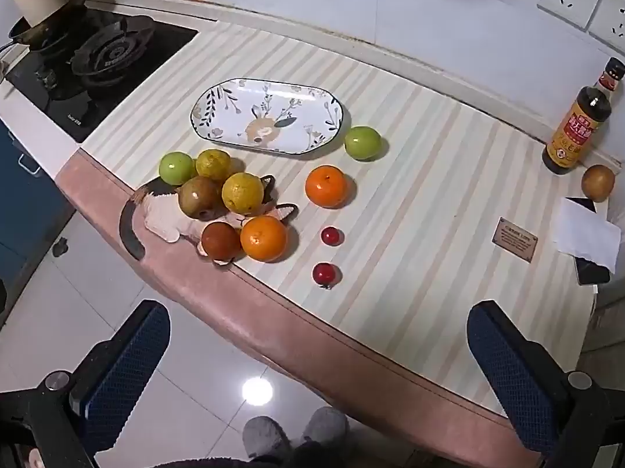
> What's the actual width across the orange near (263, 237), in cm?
Approximately 6.6 cm
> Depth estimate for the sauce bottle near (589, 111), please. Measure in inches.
Approximately 16.6 in
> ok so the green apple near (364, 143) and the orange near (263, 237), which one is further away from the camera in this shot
The green apple
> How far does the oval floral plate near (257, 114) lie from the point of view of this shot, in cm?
Approximately 63.7 cm
